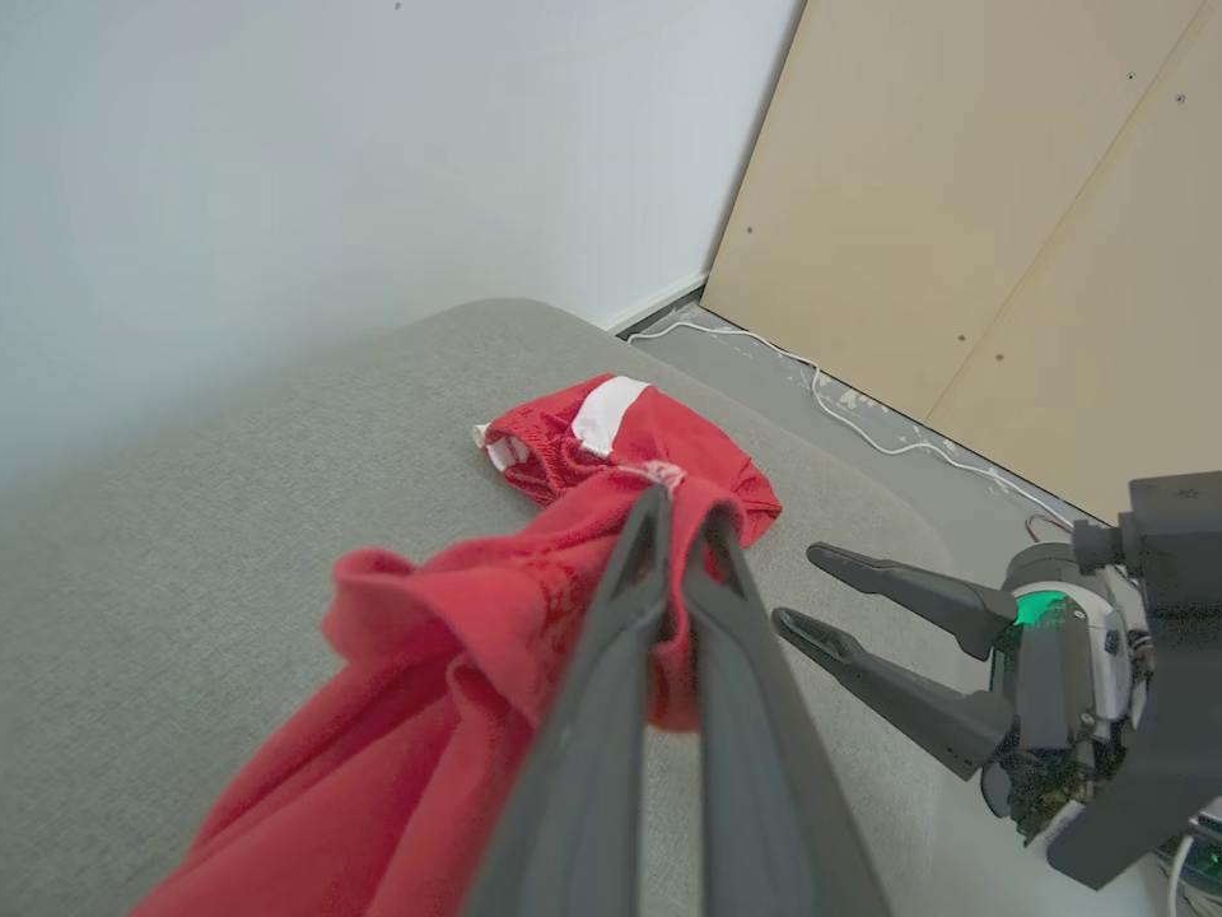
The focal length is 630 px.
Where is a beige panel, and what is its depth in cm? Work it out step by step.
Pixel: (1062, 191)
Endpoints: (783, 65), (1064, 214)
Size in the image = √((1064 − 783)² + (214 − 65)²) = 318 px
Physical size ≈ 56.3 cm
Distance from the camera = focal length × physical size ÷ size in the image = 630 × 56.3 ÷ 318 = 111.5 cm
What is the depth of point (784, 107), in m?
1.171
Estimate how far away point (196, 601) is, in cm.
27.1
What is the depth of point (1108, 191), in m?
0.997
